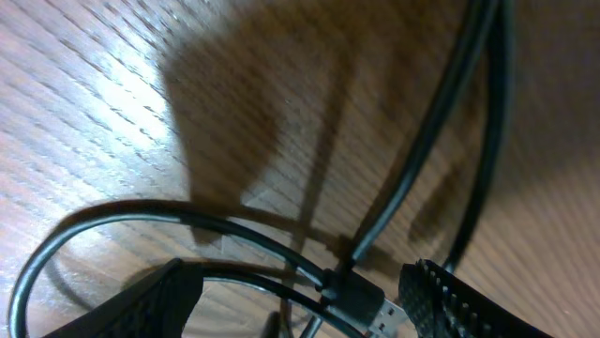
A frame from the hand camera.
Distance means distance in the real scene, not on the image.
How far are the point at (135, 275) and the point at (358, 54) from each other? 4.2 inches
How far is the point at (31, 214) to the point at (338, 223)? 3.7 inches
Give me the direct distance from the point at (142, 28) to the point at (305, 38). 1.4 inches
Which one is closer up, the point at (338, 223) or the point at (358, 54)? the point at (358, 54)
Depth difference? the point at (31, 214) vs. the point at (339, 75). 0.8 inches
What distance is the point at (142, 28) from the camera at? 2.5 inches
